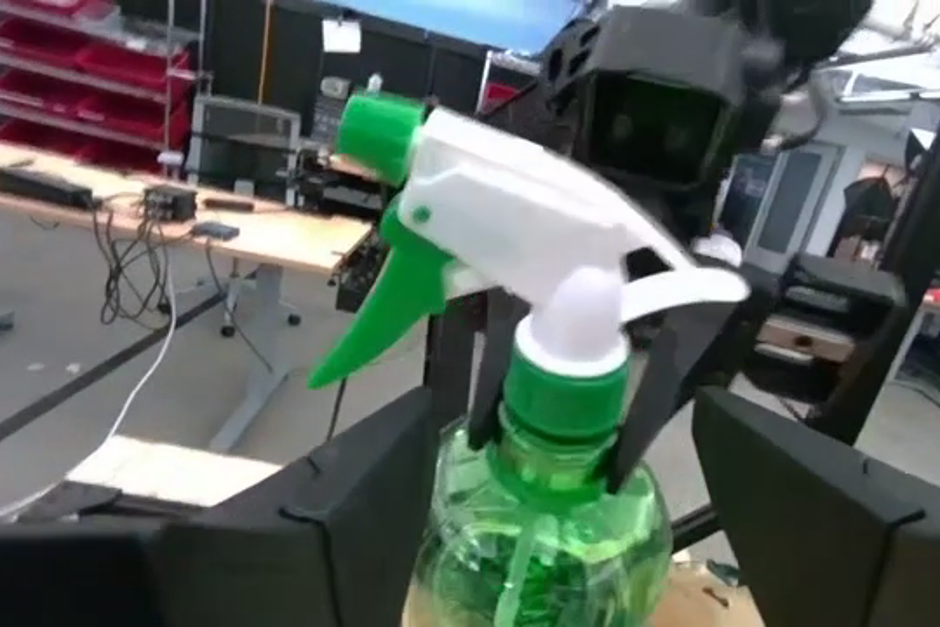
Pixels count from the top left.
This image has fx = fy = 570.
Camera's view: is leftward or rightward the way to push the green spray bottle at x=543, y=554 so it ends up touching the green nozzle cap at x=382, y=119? leftward
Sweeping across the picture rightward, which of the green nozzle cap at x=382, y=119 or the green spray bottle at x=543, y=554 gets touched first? the green nozzle cap
